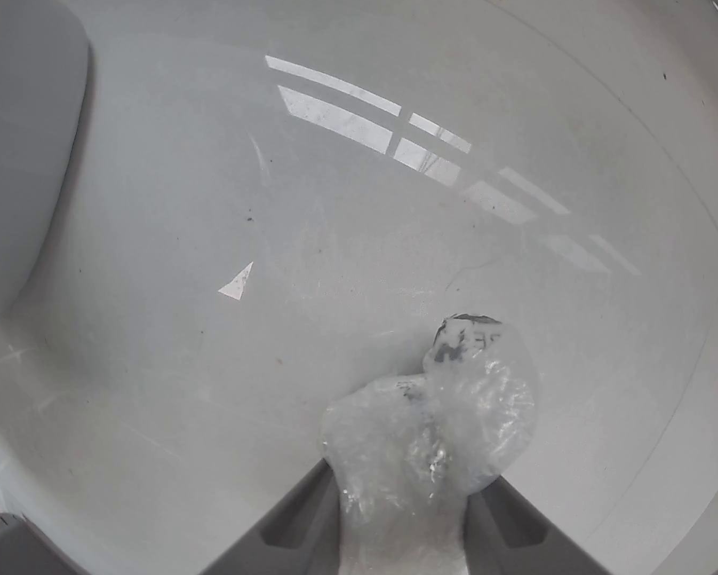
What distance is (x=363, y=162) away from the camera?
0.10 m

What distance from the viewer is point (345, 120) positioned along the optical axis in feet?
0.32

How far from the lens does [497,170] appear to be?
0.10 meters

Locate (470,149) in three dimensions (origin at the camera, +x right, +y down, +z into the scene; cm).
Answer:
(4.3, -5.6, 10.0)

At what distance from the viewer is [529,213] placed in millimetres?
102

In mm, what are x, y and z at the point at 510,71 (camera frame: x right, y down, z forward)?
(65, -101, 96)

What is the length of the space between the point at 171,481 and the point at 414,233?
0.16 metres

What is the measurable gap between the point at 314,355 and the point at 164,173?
0.10 meters

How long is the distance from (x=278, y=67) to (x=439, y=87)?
2.61 inches

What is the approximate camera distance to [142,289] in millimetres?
103

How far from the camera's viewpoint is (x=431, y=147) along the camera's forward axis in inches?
3.92

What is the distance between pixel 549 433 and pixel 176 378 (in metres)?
0.18

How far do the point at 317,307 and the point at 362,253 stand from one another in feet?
0.09

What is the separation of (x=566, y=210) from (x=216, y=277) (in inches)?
5.94

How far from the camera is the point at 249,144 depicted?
0.10 metres

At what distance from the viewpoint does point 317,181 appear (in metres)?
0.10

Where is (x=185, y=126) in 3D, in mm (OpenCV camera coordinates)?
(-73, -67, 98)

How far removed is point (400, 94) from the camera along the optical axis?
3.84 inches
